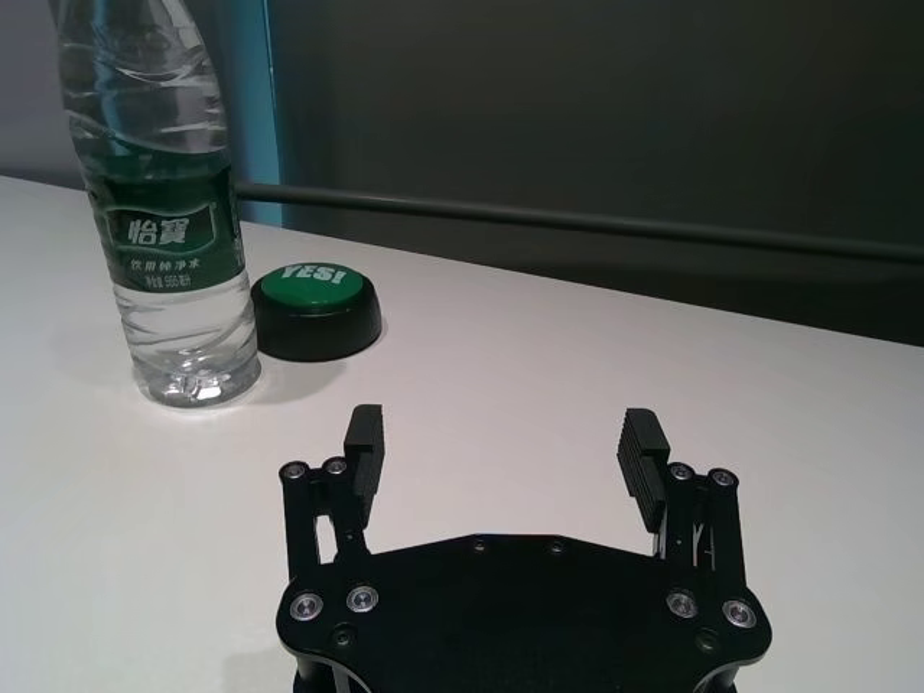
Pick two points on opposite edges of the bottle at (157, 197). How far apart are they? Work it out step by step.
Actual span ≈ 5.9 cm
Edges: (92, 212), (229, 182)
Span in the image = √((229 - 92)² + (212 - 182)²) = 140 px
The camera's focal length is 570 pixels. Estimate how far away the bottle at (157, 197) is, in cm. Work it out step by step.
Depth = focal length · actual span / span in the image = 570 · 5.9 / 140 = 24.0 cm
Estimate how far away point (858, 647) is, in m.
0.21
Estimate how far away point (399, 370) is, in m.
0.34
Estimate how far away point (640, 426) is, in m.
0.16
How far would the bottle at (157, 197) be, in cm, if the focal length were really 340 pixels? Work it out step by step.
Depth = focal length · actual span / span in the image = 340 · 5.9 / 140 = 14.3 cm
